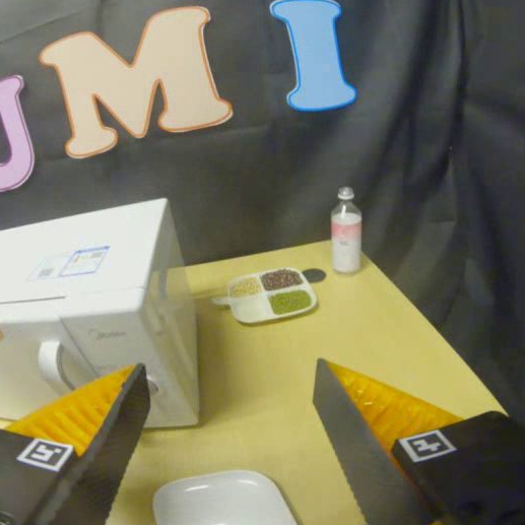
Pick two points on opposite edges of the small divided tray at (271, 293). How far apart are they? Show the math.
Actual span ≈ 17.8 cm
Opposite edges: (221, 304), (311, 287)
Span in pixels = √((311 − 221)² + (304 − 287)²) = 92 px
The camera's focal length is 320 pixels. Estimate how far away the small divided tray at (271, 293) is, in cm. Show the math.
Distance from the camera = focal length × actual span / span in pixels = 320 × 17.8 / 92 = 61.9 cm
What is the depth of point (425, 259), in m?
0.773
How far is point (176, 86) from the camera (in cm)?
57.4
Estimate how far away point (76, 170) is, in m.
0.651
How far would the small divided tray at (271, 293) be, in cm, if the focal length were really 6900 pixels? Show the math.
Distance from the camera = focal length × actual span / span in pixels = 6900 × 17.8 / 92 = 1335.0 cm
